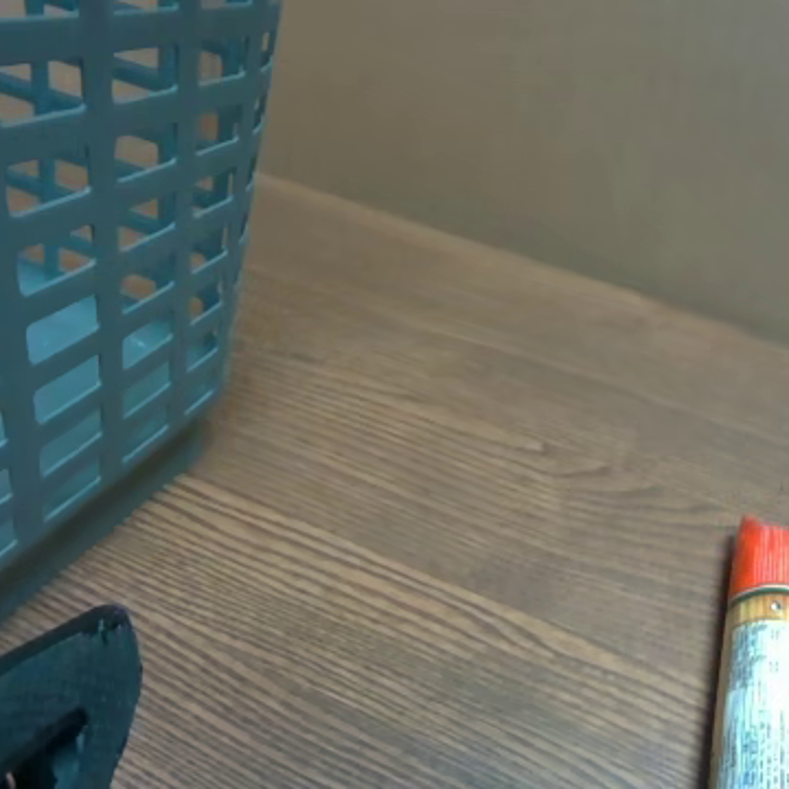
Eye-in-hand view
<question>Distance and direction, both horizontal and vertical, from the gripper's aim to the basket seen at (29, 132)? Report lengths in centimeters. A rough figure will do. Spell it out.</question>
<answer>twelve centimetres left, five centimetres up</answer>
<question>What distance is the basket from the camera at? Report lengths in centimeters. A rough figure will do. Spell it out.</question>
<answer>seventeen centimetres</answer>
